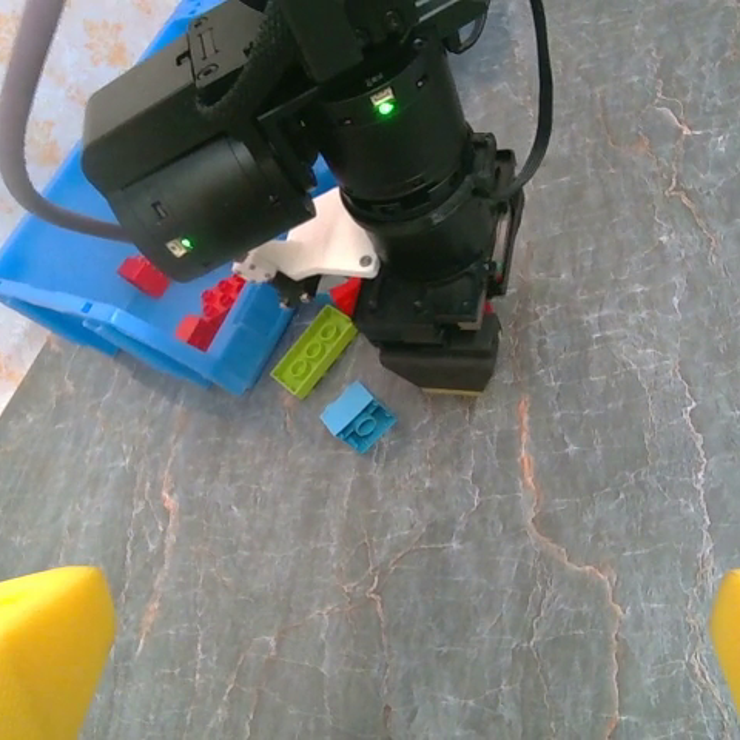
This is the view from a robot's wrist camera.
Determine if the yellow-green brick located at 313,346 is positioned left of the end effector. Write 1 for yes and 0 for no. 1
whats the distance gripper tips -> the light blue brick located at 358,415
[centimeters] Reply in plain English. Measured at the fingertips, my distance to the light blue brick located at 358,415 is 26.3 cm.
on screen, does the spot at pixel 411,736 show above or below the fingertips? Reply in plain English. The spot at pixel 411,736 appears below the fingertips in the image.
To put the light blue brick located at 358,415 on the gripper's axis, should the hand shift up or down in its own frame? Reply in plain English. For pointing at the light blue brick located at 358,415, the required vertical shift in the end effector's frame is down.
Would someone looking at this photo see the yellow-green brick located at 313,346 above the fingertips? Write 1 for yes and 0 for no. 1.
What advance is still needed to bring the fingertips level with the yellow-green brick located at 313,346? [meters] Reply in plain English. The fingertips would come level with the yellow-green brick located at 313,346 after a forward move of 0.313 m.
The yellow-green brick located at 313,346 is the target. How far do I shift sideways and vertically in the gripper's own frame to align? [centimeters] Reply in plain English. The alignment correction needed for the yellow-green brick located at 313,346 in the gripper frame is 6.7 cm left and 9.4 cm down.
